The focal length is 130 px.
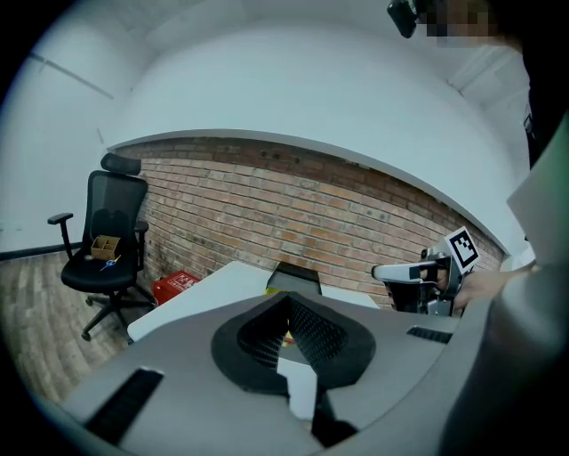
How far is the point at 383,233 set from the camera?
66.2cm

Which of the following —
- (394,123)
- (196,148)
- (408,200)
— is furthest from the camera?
(196,148)

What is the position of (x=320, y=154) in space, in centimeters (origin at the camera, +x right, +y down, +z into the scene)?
(18.8, -40.2, 67.4)

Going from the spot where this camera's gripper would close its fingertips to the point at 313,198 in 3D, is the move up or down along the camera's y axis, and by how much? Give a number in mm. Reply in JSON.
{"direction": "up", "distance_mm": 209}

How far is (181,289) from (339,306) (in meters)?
0.872

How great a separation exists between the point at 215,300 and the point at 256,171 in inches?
25.52

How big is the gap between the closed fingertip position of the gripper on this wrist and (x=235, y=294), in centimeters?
43.1

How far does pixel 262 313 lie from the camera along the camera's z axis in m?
0.070

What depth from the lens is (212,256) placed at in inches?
29.69

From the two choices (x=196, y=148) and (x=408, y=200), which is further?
(x=196, y=148)

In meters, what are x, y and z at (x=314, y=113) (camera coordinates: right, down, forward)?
(0.136, -0.552, 0.529)

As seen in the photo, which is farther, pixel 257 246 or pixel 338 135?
pixel 257 246

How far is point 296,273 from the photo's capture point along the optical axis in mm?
596

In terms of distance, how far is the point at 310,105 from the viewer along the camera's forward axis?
0.527 meters

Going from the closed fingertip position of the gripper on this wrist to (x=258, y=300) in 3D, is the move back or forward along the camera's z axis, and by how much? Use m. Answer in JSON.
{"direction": "back", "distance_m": 0.023}

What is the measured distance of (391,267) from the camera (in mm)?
178

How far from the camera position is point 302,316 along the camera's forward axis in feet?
0.254

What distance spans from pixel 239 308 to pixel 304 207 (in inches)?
25.77

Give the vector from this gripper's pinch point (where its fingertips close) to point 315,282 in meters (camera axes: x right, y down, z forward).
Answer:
(0.120, 0.191, 0.454)

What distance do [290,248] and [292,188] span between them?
318 millimetres

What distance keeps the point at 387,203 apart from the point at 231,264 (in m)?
0.922

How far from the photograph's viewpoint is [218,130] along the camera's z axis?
59.3 centimetres

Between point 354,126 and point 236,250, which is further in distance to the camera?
point 236,250

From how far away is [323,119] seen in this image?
20.77 inches

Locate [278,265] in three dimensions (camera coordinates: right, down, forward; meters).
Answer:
(-0.036, 0.183, 0.627)

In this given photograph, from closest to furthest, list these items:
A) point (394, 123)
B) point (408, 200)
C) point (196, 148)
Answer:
1. point (394, 123)
2. point (408, 200)
3. point (196, 148)

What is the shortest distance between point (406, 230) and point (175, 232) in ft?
4.898
